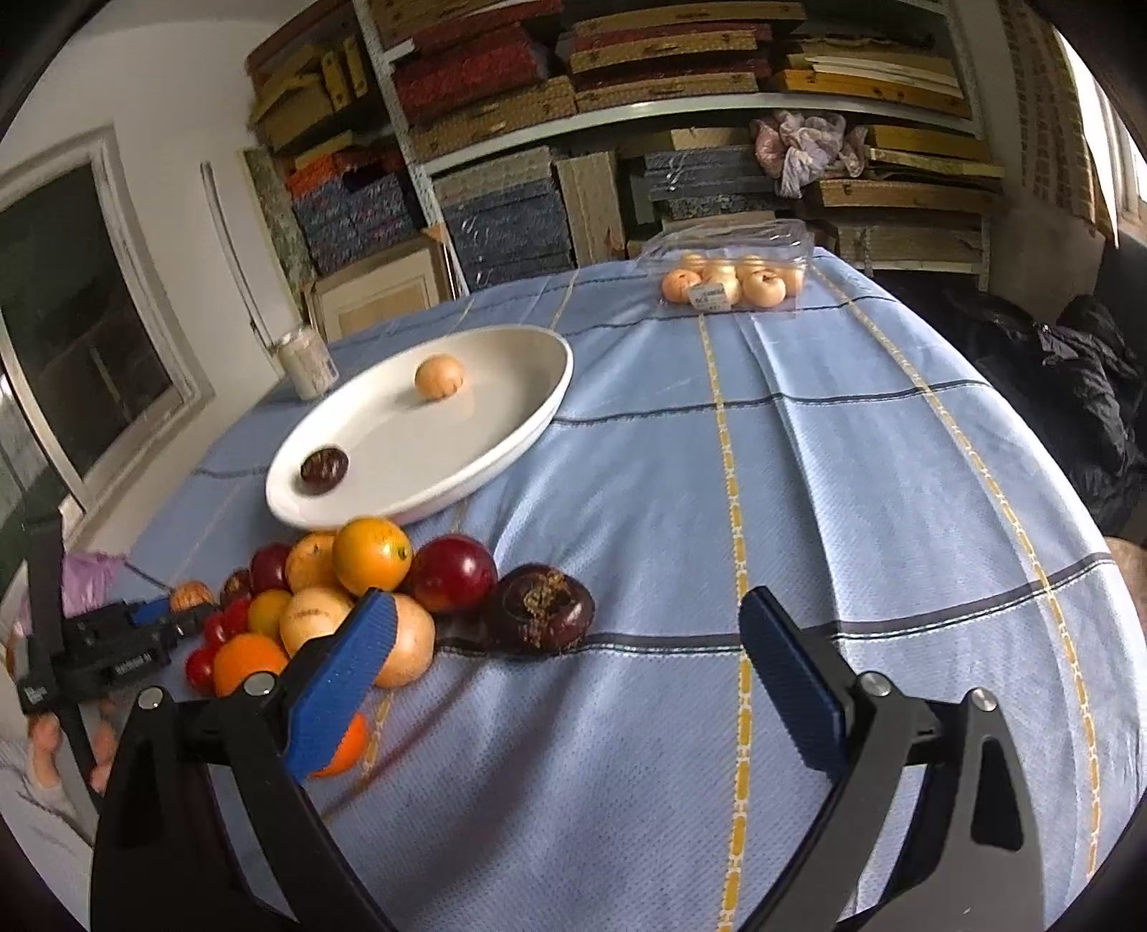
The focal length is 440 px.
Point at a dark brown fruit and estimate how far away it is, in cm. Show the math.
Position in the image: (539, 609)
Opposite edges: (486, 602), (593, 615)
Size in pixels = √((593 − 486)² + (615 − 602)²) = 108 px
Actual size ≈ 4.4 cm
Depth = focal length × actual size / size in pixels = 440 × 4.4 / 108 = 17.9 cm
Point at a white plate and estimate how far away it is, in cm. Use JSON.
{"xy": [416, 454], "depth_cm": 30.7}
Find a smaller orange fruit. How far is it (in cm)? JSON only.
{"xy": [356, 748], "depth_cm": 13.6}
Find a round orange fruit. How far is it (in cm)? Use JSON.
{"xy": [372, 551], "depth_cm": 17.3}
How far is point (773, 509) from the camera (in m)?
0.198
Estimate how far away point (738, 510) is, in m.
0.204
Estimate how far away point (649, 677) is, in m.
0.153
